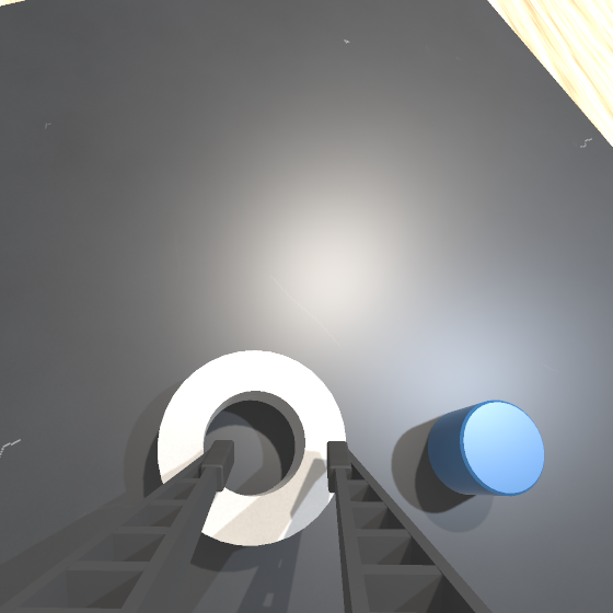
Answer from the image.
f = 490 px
Q1. What is the depth value of the cylinder at 487,450? Answer in a sentence.
A1. The cylinder at 487,450 has a depth from the camera of 15.8 centimetres.

Q2. Pixel 353,397 is how far from the camera? Answer in a sentence.
A2. The estimated depth of pixel 353,397 from the camera is 18.3 centimetres.

Q3. What distance separates pixel 509,235 from the camera? Answer in a sentence.
A3. The range from the camera to pixel 509,235 is 22.3 centimetres.

Q4. How far away from the viewer does pixel 224,185 sit? Answer in a sentence.
A4. The range from the camera to pixel 224,185 is 20.3 centimetres.

Q5. Which one is deeper in the image, pixel 540,592 or pixel 494,82? Answer in a sentence.
A5. Of pixel 494,82 and pixel 540,592, the one with the larger depth is pixel 494,82.

Q6. Tell me the distance from the viewpoint to pixel 153,9. Answer in a sentence.
A6. Relative to the camera, pixel 153,9 sits at a depth of 22.8 centimetres.

Q7. Work out how far pixel 67,250 is from the camera's viewpoint. Answer in a sentence.
A7. Relative to the camera, pixel 67,250 sits at a depth of 18.1 centimetres.

